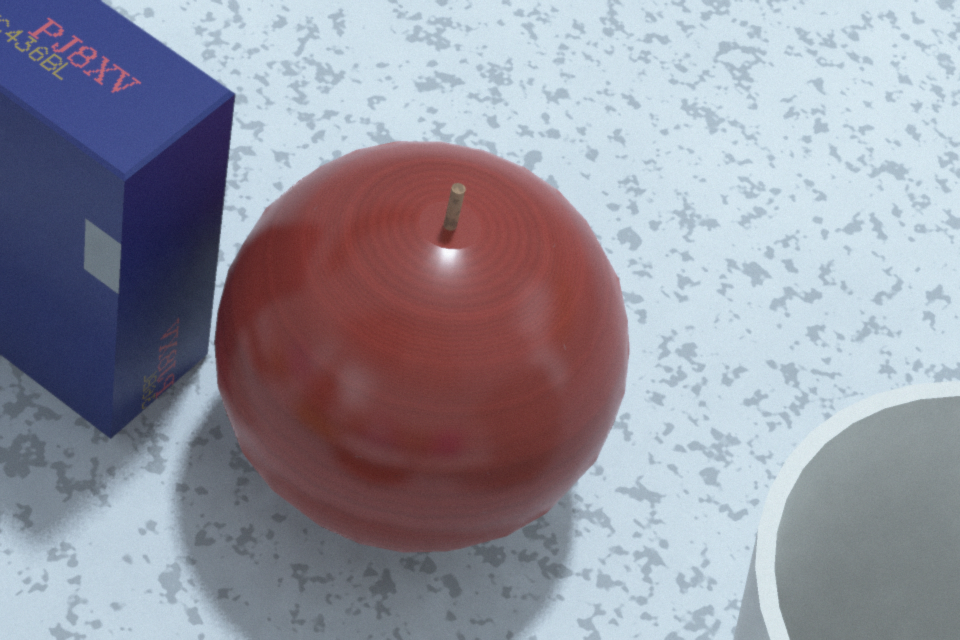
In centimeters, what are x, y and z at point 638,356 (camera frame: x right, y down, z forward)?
(3.4, 0.8, 49.5)

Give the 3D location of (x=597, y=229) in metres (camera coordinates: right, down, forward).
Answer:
(0.027, -0.020, 0.515)

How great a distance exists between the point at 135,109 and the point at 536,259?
3.02 inches

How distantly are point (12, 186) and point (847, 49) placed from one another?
23.0 centimetres

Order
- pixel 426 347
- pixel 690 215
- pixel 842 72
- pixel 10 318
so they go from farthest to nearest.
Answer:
pixel 842 72, pixel 690 215, pixel 10 318, pixel 426 347

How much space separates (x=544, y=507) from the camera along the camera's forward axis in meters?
0.43

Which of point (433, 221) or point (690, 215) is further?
point (690, 215)

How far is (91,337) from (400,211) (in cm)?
6.9

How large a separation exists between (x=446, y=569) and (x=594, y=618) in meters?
0.03

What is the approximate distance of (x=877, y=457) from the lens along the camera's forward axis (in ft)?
1.25

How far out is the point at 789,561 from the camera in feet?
1.27

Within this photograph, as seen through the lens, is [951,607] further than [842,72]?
No

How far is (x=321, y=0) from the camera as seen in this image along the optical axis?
0.55 meters

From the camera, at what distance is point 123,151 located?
40.0 cm

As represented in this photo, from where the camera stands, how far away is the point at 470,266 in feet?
1.34

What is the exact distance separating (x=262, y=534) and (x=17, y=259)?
72 millimetres

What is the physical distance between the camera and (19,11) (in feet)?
1.37

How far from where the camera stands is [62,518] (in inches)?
17.62

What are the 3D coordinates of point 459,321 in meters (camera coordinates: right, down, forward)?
(-0.004, 0.000, 0.404)

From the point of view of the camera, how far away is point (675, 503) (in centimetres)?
47.3

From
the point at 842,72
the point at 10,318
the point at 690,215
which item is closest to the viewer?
the point at 10,318

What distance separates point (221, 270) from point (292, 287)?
8.3cm

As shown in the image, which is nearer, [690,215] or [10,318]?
[10,318]
